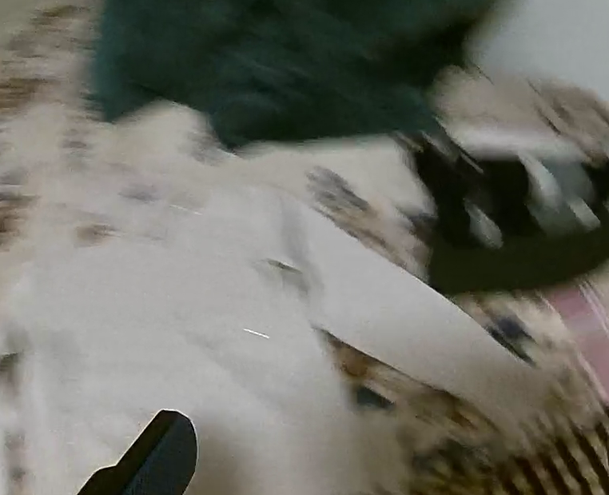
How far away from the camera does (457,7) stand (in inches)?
29.33

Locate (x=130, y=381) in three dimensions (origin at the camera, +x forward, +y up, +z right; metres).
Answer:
(0.635, -0.178, -0.244)

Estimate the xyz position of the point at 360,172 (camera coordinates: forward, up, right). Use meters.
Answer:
(0.794, 0.122, 0.090)

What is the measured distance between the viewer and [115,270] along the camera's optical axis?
0.74 meters

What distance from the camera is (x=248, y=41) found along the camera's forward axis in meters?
0.88

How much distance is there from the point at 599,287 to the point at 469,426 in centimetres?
29.1

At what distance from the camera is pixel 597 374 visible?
0.56 meters

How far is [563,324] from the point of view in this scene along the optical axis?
606 mm

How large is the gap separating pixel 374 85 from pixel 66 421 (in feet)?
2.37

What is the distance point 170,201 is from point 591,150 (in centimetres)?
66.9

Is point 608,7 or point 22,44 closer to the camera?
point 608,7

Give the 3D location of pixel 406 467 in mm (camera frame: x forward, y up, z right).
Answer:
(534, -259, 112)

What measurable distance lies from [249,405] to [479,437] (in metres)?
0.29

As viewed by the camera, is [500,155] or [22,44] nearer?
[500,155]

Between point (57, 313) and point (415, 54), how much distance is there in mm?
743

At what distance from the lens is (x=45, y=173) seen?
894 millimetres

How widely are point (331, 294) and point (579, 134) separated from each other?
1.418 ft

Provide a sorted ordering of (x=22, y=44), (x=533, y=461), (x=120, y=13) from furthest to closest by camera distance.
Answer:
(x=22, y=44) > (x=120, y=13) > (x=533, y=461)

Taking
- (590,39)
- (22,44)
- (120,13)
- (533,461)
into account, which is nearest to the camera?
(533,461)

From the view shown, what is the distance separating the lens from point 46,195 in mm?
860

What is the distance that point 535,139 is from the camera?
681 millimetres

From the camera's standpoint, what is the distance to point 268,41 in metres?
0.87

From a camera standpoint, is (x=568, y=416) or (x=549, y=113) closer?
(x=568, y=416)
